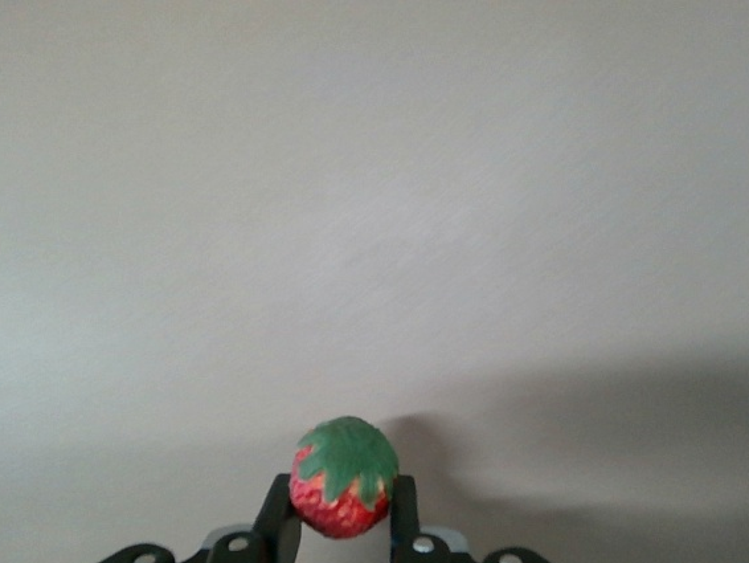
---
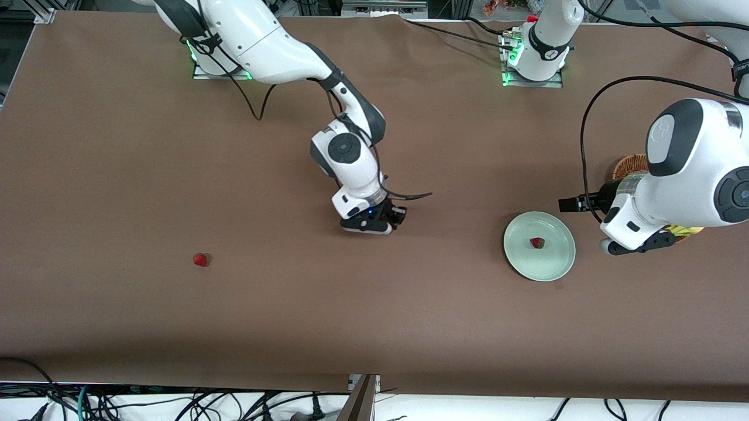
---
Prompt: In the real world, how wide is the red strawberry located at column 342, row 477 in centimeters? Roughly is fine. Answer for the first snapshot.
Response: 3

